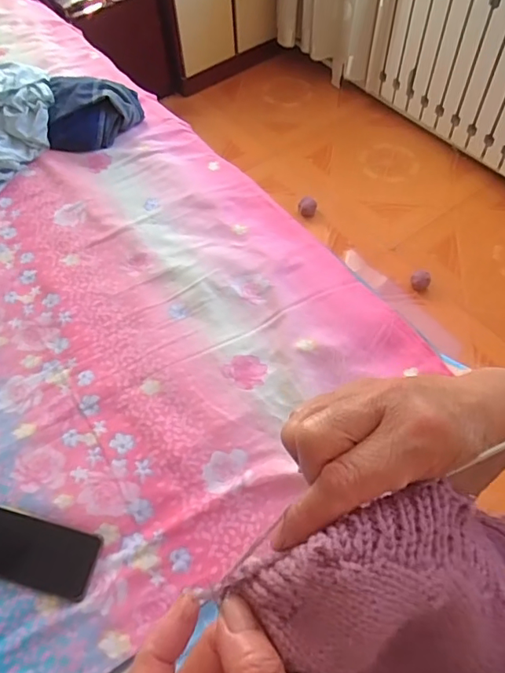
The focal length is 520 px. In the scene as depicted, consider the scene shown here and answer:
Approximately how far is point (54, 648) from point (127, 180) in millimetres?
834

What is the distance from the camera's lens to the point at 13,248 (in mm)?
1024

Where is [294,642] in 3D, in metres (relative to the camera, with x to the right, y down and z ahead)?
(0.016, 0.114, 0.214)

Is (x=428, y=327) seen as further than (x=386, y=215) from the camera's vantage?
No

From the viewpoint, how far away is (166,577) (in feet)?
2.353

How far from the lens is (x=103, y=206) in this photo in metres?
1.068

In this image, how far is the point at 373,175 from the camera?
1737 mm

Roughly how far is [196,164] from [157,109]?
0.282m

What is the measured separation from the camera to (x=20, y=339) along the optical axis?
2.972 feet

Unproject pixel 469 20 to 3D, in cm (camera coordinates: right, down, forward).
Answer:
(63.2, -92.0, 138.7)

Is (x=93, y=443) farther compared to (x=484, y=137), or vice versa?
(x=484, y=137)

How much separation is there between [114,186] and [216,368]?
51.5 centimetres

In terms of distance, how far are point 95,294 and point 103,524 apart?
0.398m

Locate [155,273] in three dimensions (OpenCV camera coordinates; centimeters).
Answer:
(-18.4, -12.3, 96.4)

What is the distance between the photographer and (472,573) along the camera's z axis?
233 mm

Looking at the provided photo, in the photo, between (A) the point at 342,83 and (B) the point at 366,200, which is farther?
(A) the point at 342,83

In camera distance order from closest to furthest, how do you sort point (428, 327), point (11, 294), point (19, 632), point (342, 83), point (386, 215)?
point (19, 632)
point (11, 294)
point (428, 327)
point (386, 215)
point (342, 83)

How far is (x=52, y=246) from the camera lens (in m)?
1.021

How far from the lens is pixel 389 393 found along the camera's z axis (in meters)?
0.234

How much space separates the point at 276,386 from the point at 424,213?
44.03 inches

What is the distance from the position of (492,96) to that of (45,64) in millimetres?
1360

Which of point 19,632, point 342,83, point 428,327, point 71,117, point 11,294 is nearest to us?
point 19,632

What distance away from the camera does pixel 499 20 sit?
1.330 m
